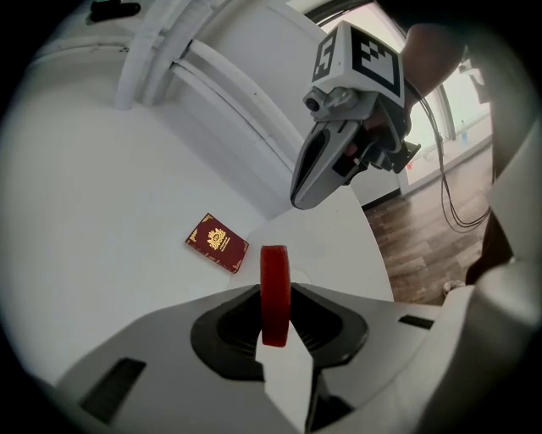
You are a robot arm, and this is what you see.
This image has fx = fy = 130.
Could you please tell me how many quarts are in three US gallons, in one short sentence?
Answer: There are 12 US quarts in three US gallons.
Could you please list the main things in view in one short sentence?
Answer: There is a dark red booklet with a gold emblem, a red block-like object, a hand-held gripper, some cables and a white table.
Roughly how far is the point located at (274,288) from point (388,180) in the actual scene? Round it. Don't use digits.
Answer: one hundred sixty-one centimetres
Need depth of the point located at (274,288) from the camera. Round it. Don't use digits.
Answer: eight centimetres
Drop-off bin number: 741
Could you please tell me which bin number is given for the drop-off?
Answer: Bin number 741
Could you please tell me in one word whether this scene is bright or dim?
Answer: Bright
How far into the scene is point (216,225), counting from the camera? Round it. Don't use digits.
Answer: fifty-nine centimetres
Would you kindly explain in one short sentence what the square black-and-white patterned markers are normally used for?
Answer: They are normally used to help a camera track an object's position and orientation.
